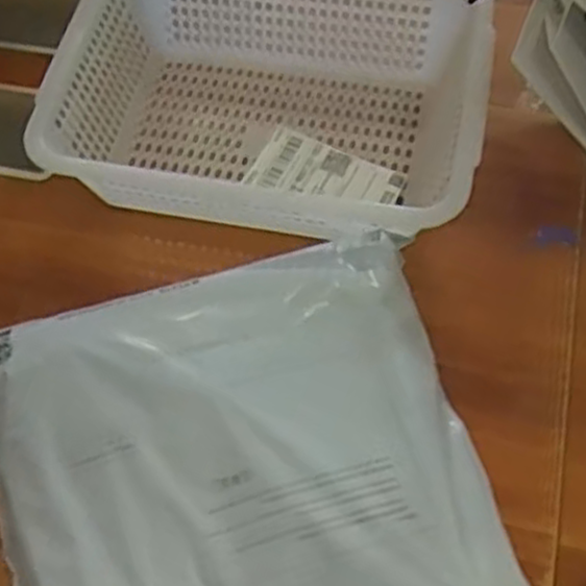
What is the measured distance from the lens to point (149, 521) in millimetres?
505

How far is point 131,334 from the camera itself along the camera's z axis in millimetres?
569

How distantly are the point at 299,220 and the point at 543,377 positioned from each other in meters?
0.226

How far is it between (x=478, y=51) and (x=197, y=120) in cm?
26.4

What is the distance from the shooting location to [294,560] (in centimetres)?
49.0

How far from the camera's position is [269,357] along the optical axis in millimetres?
550

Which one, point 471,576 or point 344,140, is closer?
point 471,576

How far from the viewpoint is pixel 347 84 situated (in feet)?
2.565

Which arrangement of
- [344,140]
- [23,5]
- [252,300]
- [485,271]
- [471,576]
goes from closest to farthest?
[471,576] < [252,300] < [485,271] < [344,140] < [23,5]

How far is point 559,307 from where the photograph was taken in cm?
65.1

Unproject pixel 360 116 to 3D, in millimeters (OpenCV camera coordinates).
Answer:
(63, -166, 754)

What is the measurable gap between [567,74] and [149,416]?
0.360 meters

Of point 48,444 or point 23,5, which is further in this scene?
point 23,5

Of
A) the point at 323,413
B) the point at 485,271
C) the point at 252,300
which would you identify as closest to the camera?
the point at 323,413

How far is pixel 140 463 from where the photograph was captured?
1.708 feet

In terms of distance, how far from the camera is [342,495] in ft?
1.639

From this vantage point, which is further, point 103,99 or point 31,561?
point 103,99

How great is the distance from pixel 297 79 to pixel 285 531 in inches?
18.15

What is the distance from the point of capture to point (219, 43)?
788mm

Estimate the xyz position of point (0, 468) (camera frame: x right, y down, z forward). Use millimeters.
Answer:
(-203, 122, 552)

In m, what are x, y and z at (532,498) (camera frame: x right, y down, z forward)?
(0.171, 0.148, 0.579)

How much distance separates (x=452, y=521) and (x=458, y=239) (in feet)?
0.876

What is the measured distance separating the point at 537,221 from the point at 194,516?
0.385m
